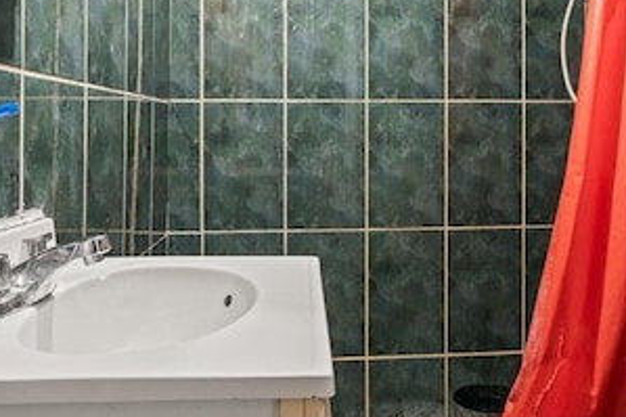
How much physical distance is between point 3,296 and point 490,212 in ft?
4.84

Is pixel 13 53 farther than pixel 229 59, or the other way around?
pixel 229 59

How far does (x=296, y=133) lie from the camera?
1.98 metres

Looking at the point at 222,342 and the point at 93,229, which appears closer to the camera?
the point at 222,342

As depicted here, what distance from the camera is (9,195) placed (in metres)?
1.05

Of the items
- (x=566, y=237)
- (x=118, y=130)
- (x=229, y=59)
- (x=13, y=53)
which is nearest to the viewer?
(x=13, y=53)

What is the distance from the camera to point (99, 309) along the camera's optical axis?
1.08 metres

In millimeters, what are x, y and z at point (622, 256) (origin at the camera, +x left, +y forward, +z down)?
(-608, 1215, 94)

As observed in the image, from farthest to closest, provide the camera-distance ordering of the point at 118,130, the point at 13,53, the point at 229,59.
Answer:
the point at 229,59
the point at 118,130
the point at 13,53

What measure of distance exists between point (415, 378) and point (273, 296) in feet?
4.14

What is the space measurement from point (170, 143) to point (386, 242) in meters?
0.72

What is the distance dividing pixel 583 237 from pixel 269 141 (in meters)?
1.03

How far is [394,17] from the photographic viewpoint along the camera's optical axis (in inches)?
75.9

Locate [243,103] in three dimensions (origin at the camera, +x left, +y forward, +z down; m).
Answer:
(0.20, 1.98, -0.33)

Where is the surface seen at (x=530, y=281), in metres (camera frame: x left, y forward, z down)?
(-0.70, 2.01, 0.23)

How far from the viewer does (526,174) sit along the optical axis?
1987mm

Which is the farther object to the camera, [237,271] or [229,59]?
[229,59]

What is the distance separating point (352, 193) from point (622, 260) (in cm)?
93

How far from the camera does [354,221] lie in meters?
2.01

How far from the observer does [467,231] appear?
2.01 meters

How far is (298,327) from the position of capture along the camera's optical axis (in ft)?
2.51

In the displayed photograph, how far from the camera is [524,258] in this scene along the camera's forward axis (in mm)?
2010

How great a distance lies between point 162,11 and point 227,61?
0.76ft
